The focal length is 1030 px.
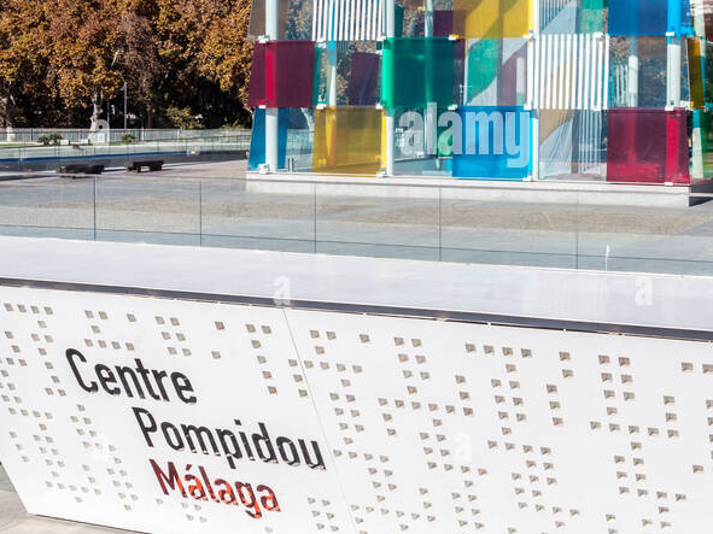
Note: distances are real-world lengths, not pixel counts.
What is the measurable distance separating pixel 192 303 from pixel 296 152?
22.3m

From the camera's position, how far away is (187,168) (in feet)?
139

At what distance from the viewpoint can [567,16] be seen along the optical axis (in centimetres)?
2979

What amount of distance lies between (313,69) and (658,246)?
76.7ft

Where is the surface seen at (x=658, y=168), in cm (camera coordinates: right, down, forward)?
(861, -281, 2858)

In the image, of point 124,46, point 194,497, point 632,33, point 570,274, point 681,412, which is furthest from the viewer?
point 124,46

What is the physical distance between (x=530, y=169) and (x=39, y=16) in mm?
40681

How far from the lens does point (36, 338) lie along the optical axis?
14349mm

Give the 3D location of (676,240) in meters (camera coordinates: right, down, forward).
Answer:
(3.85, -0.31, 12.09)

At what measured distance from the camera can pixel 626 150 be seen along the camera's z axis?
95.1 feet

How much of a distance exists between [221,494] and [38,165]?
19.7m

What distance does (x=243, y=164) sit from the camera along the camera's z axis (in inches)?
1839

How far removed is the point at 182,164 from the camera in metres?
44.7

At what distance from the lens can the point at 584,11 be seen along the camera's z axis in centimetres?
2948

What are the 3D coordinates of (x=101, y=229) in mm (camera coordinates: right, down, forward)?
(-3835, -593, 16110)

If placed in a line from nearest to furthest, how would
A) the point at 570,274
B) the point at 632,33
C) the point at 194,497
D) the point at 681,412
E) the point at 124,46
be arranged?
the point at 681,412 → the point at 570,274 → the point at 194,497 → the point at 632,33 → the point at 124,46

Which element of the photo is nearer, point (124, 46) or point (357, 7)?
point (357, 7)

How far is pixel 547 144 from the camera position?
30.4m

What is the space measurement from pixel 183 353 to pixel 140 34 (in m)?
54.2

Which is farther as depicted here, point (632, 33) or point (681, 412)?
point (632, 33)

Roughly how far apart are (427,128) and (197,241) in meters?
18.3

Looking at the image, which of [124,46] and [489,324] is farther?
[124,46]

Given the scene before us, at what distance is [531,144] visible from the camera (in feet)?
99.3
